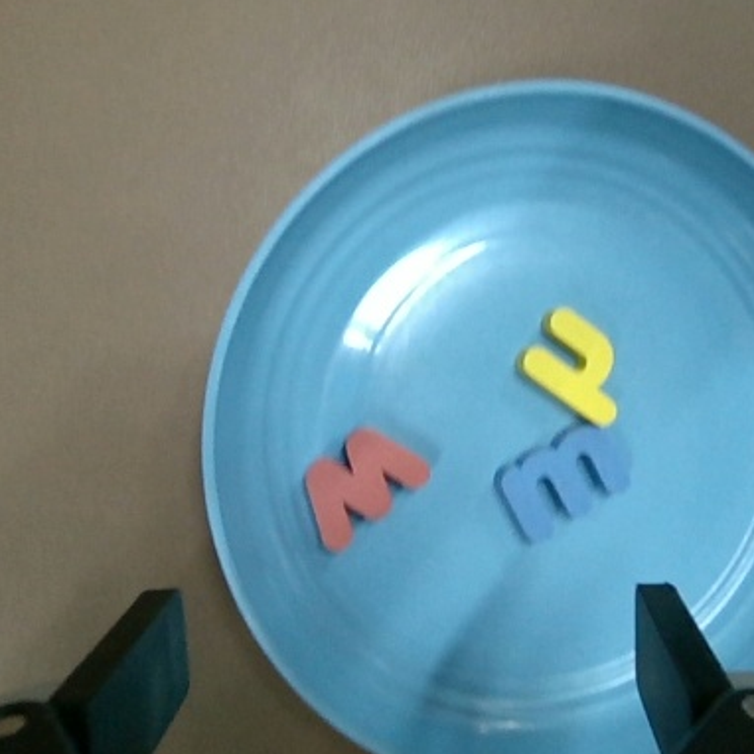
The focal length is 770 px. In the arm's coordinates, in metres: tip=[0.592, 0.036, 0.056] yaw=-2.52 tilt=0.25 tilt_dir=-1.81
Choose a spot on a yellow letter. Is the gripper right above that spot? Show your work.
Yellow letter: at (567, 374)
Where the gripper would land: (385, 533)
Gap right in the picture ≈ 0.053 m
Gap up in the picture ≈ 0.045 m
Picture right, in the arm's axes = (cos(yaw), sin(yaw)) = (cos(-2.52), sin(-2.52)) = (-0.813, -0.582)
Picture up, in the arm's axes = (-sin(yaw), cos(yaw)) = (0.582, -0.813)
Move = gap right × picture right + gap up × picture up = 0.053 × (-0.813, -0.582) + 0.045 × (0.582, -0.813) = (-0.017, -0.067) m
Goal = tip + move = (0.592, 0.036) + (-0.017, -0.067) = (0.575, -0.031) m
Distance to move = √((-0.017)² + (-0.067)²) = 0.069 m
Lined up (within 0.02 m)? 0.069 ≥ 0.02, so no
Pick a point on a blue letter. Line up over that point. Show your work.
Blue letter: at (563, 476)
Where the gripper would land: (385, 533)
Gap right in the picture ≈ 0.052 m
Gap up in the picture ≈ 0.014 m
Picture right, in the arm's axes = (cos(yaw), sin(yaw)) = (cos(-2.52), sin(-2.52)) = (-0.813, -0.582)
Picture up, in the arm's axes = (-sin(yaw), cos(yaw)) = (0.582, -0.813)
Move = gap right × picture right + gap up × picture up = 0.052 × (-0.813, -0.582) + 0.014 × (0.582, -0.813) = (-0.034, -0.042) m
Goal = tip + move = (0.592, 0.036) + (-0.034, -0.042) = (0.558, -0.006) m
Distance to move = √((-0.034)² + (-0.042)²) = 0.054 m
Lined up before moving (within 0.02 m)? 0.054 ≥ 0.02, so no
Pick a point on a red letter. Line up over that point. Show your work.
Red letter: at (364, 490)
Where the gripper would land: (385, 533)
Gap right in the picture ≈ -0.007 m
Gap up in the picture ≈ 0.014 m
Picture right, in the arm's axes = (cos(yaw), sin(yaw)) = (cos(-2.52), sin(-2.52)) = (-0.813, -0.582)
Picture up, in the arm's axes = (-sin(yaw), cos(yaw)) = (0.582, -0.813)
Move = gap right × picture right + gap up × picture up = -0.007 × (-0.813, -0.582) + 0.014 × (0.582, -0.813) = (0.014, -0.007) m
Goal = tip + move = (0.592, 0.036) + (0.014, -0.007) = (0.606, 0.029) m
Distance to move = √(0.014² + (-0.007)²) = 0.016 m
Lined up before moving (within 0.02 m)? 0.016 < 0.02, so yes
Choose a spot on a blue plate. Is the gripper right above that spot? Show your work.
Blue plate: at (715, 295)
Where the gripper would land: (385, 533)
Gap right in the picture ≈ 0.105 m
Gap up in the picture ≈ 0.069 m
Picture right, in the arm's axes = (cos(yaw), sin(yaw)) = (cos(-2.52), sin(-2.52)) = (-0.813, -0.582)
Picture up, in the arm's axes = (-sin(yaw), cos(yaw)) = (0.582, -0.813)
Move = gap right × picture right + gap up × picture up = 0.105 × (-0.813, -0.582) + 0.069 × (0.582, -0.813) = (-0.045, -0.117) m
Goal = tip + move = (0.592, 0.036) + (-0.045, -0.117) = (0.547, -0.081) m
Distance to move = √((-0.045)² + (-0.117)²) = 0.125 m
Lined up (within 0.02 m)? 0.125 ≥ 0.02, so no
